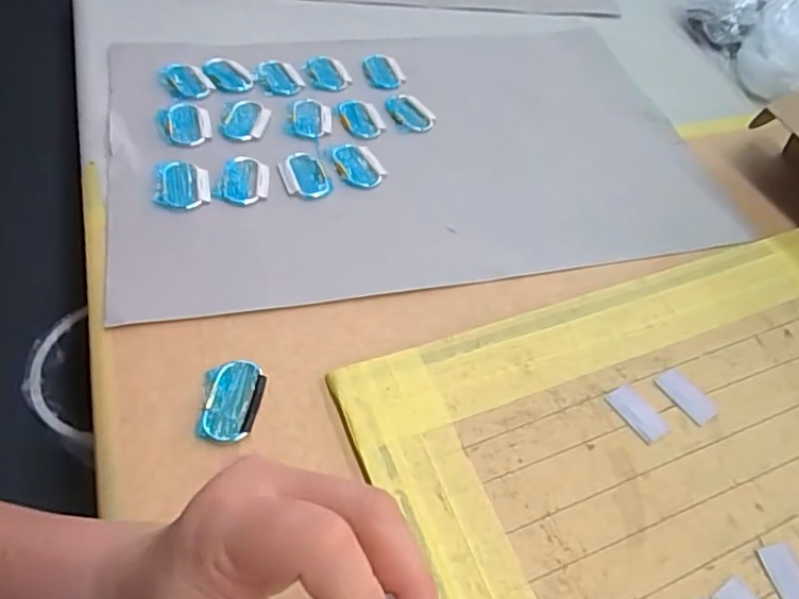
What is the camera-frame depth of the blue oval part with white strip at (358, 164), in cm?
56.1
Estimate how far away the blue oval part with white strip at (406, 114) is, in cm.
62.3
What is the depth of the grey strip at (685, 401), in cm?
43.3
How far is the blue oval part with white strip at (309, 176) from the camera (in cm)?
54.4
